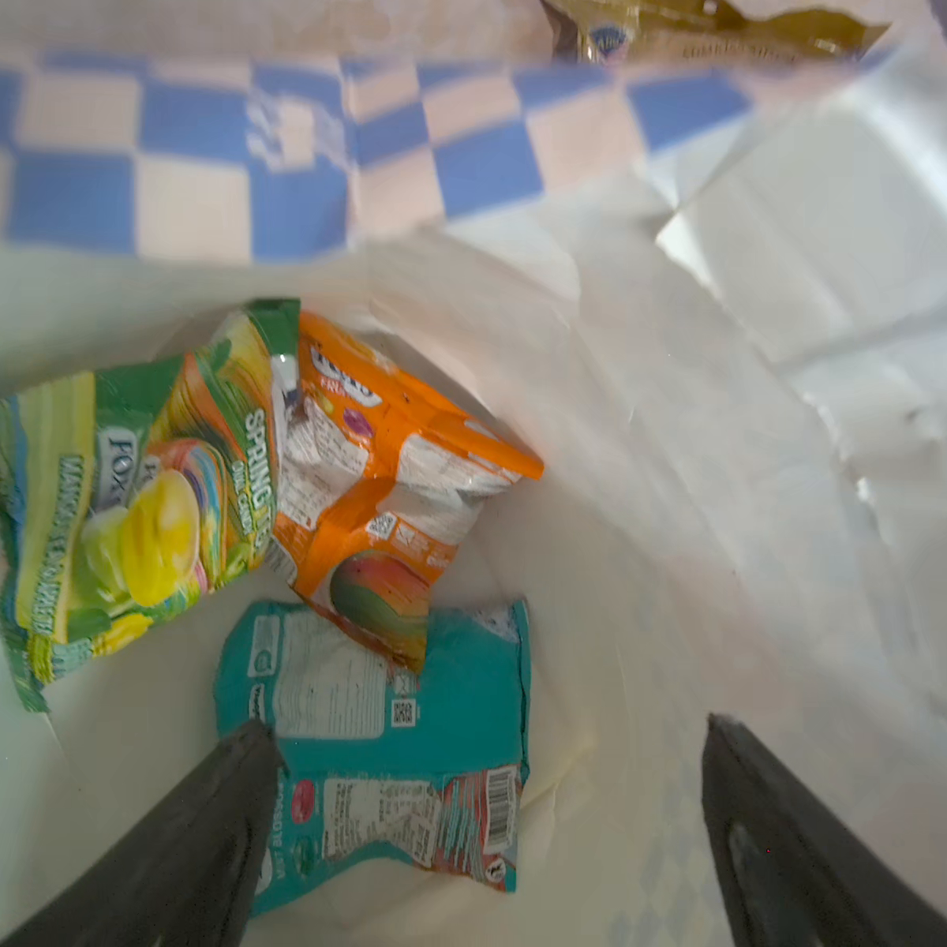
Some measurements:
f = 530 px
The gap from the gripper tips to the teal packet @ column 404, row 751 is around 19 cm.
In the photo, the orange multicolour packet @ column 393, row 468 is found to the left of the gripper.
The fingertips would come level with the orange multicolour packet @ column 393, row 468 after a forward move of 16 cm.
